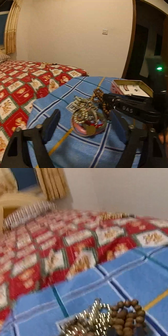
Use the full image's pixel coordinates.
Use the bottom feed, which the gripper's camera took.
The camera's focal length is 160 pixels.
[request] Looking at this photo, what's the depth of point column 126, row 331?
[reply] 10.4 centimeters
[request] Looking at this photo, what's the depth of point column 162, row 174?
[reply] 117.2 centimeters
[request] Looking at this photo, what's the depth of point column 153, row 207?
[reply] 143.8 centimeters
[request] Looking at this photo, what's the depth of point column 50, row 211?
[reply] 173.7 centimeters
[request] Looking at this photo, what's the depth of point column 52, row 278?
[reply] 30.5 centimeters
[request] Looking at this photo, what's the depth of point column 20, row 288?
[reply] 31.4 centimeters
